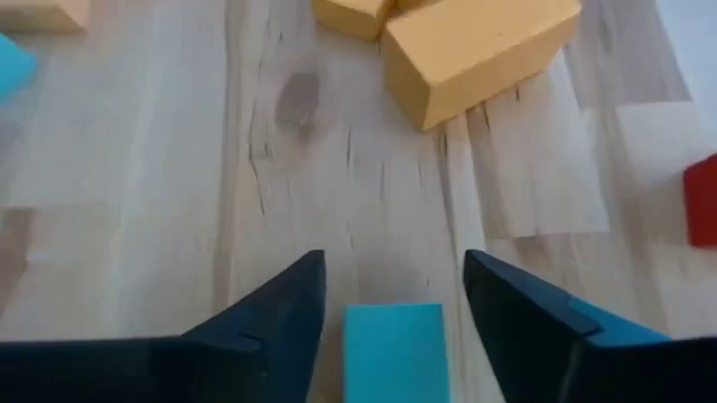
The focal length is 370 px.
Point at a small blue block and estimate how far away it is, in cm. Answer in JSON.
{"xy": [391, 353], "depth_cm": 9.2}
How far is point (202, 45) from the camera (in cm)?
15.8
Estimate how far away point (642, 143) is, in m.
0.14
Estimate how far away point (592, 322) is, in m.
0.06
